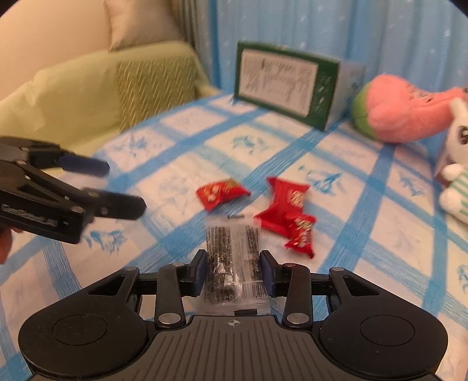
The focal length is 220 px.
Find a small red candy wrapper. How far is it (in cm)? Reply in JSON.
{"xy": [221, 192], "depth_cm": 21.0}
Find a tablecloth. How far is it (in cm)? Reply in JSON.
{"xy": [366, 240], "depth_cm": 18.7}
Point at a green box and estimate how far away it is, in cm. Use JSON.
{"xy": [285, 85], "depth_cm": 33.4}
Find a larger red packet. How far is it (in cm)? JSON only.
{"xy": [285, 205], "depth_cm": 19.3}
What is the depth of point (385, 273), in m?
0.16
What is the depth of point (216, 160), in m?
0.27
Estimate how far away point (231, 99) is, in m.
0.42
